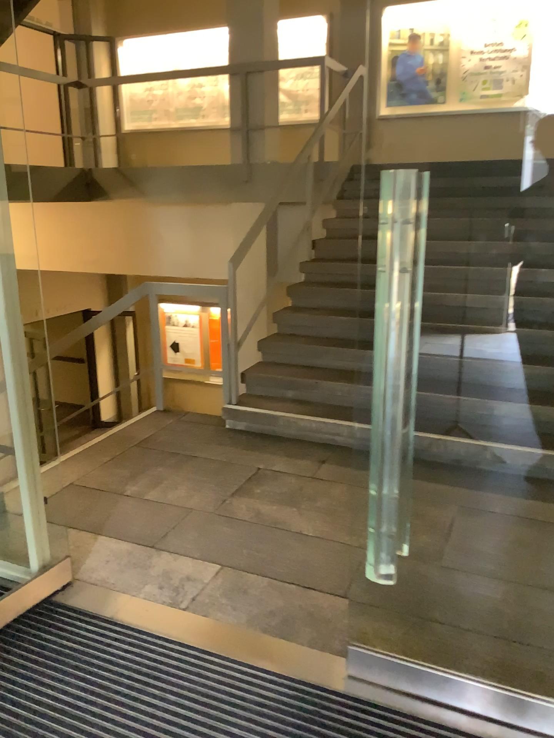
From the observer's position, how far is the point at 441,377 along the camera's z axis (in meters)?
3.89

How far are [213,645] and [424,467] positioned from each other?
1779 mm

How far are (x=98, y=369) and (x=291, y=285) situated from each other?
165 cm

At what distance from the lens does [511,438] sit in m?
3.50

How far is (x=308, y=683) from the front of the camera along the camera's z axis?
1911 mm

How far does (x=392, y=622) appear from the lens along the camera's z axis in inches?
87.0

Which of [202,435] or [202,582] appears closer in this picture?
[202,582]

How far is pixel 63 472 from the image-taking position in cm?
342

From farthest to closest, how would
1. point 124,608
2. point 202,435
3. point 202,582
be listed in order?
point 202,435, point 202,582, point 124,608

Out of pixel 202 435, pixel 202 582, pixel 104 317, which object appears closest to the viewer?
pixel 202 582

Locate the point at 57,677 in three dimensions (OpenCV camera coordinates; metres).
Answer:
(-0.69, 1.01, 1.95)

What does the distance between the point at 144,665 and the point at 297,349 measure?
2.74 metres

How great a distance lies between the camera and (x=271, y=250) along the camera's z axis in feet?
15.7

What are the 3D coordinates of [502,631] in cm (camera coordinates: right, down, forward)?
(80, 96, 217)

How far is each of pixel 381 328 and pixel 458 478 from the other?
71.5 inches

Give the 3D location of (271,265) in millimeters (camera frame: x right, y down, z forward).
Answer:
(-36, -747, 4777)

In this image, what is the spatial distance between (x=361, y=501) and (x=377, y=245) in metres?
1.56

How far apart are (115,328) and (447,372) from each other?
2325 mm

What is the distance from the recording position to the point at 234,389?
4.07 metres

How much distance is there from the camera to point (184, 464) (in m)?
3.55

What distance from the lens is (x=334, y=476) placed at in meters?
3.38

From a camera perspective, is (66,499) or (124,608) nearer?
(124,608)

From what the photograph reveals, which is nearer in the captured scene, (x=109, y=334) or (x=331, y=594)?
(x=331, y=594)
